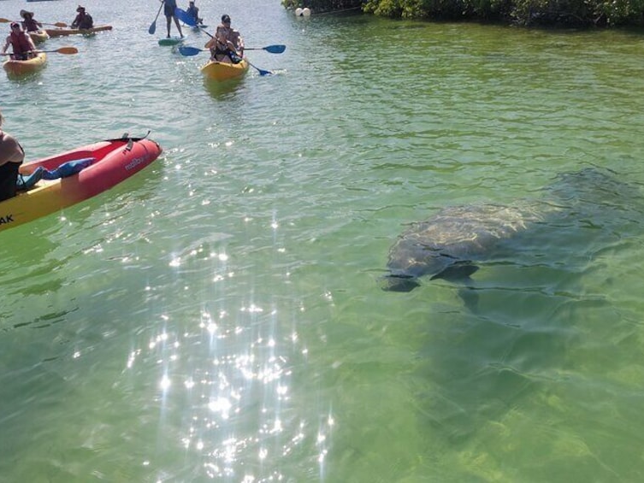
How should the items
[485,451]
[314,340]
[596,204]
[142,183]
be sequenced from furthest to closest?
1. [142,183]
2. [596,204]
3. [314,340]
4. [485,451]

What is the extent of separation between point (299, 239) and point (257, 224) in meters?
0.78

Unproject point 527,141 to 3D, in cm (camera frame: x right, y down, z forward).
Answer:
(382, -186, 945)

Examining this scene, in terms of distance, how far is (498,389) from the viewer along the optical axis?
4.10 metres

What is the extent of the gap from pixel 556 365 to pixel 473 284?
1.32m

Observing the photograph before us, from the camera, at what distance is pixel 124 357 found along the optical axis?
15.3 ft

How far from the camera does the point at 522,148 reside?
30.0 ft

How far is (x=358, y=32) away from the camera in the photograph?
24805 millimetres

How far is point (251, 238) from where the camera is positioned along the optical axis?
6645 mm

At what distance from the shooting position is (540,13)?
73.2ft

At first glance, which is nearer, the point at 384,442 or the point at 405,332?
the point at 384,442

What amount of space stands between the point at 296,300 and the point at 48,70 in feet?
57.3

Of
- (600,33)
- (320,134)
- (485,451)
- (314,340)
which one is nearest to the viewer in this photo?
(485,451)

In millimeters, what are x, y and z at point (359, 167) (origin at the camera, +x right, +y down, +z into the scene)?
(644, -1257, 8675)

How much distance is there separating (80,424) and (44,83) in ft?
51.0

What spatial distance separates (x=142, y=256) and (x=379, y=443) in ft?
12.8

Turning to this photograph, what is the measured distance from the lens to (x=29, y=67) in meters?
17.6

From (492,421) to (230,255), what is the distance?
3638 millimetres

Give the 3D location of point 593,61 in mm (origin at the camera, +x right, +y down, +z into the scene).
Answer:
(8321, -5521, 15551)

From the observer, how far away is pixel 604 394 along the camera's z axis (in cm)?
403

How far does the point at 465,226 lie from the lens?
612 cm

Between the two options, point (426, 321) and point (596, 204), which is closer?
point (426, 321)
